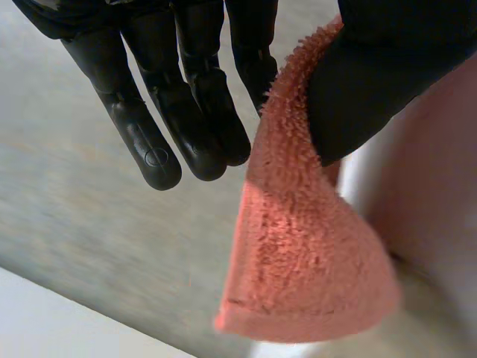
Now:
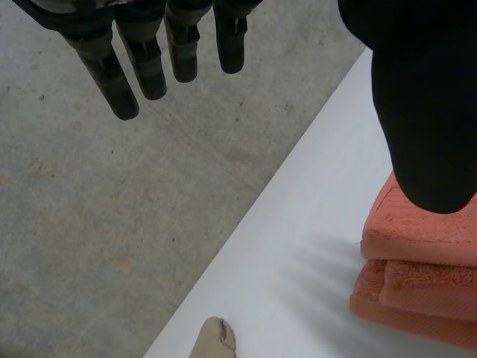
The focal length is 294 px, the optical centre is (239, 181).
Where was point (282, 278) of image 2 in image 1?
out of view
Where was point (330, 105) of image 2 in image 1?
out of view
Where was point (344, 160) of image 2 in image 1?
out of view
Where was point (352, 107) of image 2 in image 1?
out of view
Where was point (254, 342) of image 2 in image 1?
out of view
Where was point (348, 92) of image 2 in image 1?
out of view
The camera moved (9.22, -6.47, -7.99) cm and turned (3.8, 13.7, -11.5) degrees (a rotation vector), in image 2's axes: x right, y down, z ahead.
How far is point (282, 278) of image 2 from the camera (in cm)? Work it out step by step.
In image 1: out of view, so can't triangulate
Depth by eye ~ 35.7 cm
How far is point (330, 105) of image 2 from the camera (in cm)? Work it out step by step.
In image 1: out of view, so can't triangulate
Depth by eye ~ 70.1 cm
